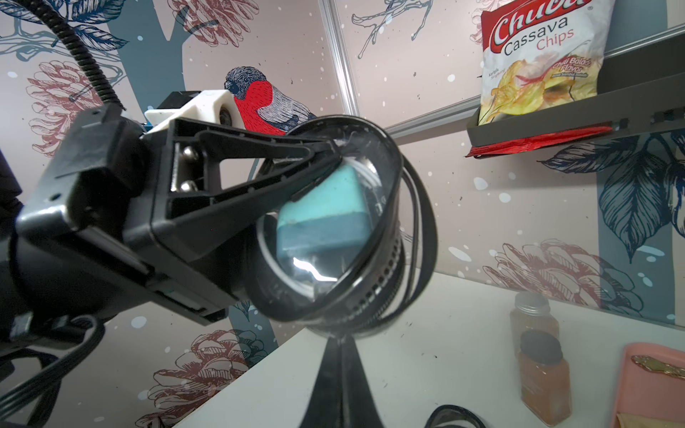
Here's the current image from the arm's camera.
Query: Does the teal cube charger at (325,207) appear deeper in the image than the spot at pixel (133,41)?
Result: no
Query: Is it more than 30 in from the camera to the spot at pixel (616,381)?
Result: no
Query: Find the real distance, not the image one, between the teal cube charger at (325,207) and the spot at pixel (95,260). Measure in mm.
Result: 82 mm
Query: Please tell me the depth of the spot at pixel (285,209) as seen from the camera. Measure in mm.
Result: 110 mm
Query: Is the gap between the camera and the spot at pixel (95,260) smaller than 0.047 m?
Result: no
